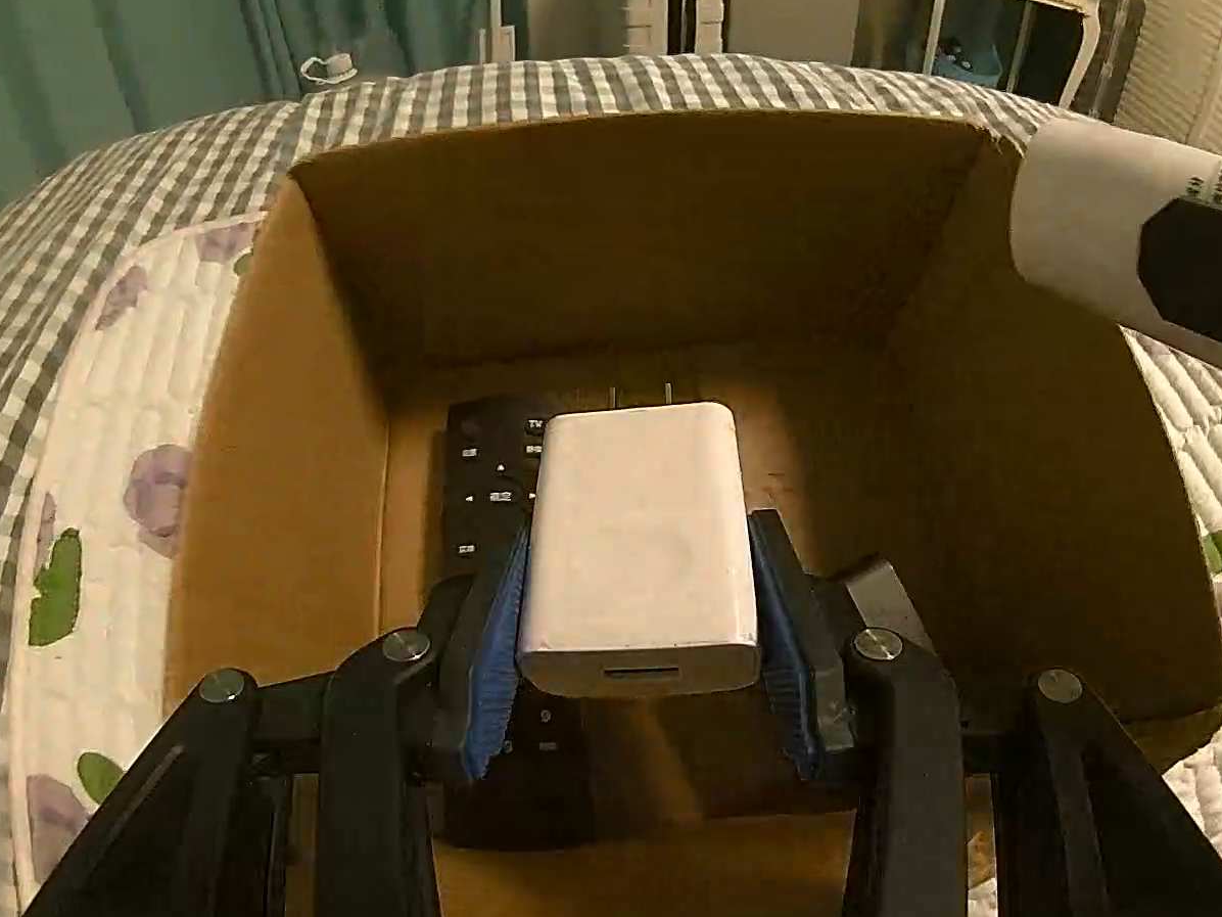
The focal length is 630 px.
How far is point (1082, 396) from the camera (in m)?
0.142
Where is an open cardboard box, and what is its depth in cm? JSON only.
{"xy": [1021, 446], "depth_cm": 16.9}
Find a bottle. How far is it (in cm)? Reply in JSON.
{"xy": [1102, 221], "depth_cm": 7.9}
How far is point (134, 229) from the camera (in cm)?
26.6
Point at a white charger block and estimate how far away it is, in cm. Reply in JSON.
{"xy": [640, 548], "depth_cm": 10.1}
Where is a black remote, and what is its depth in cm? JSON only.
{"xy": [489, 476], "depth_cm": 20.2}
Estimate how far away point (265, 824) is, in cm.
5.0
